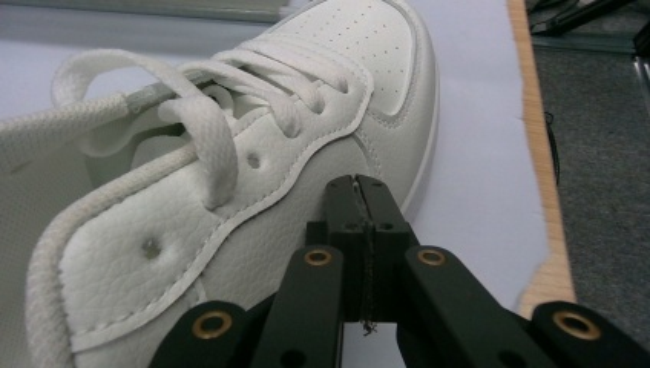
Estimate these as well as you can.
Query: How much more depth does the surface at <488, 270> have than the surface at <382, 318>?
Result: 7.5 cm
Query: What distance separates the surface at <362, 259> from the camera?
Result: 7.9 cm
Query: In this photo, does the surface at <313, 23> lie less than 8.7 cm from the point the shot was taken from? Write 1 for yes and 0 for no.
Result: 0
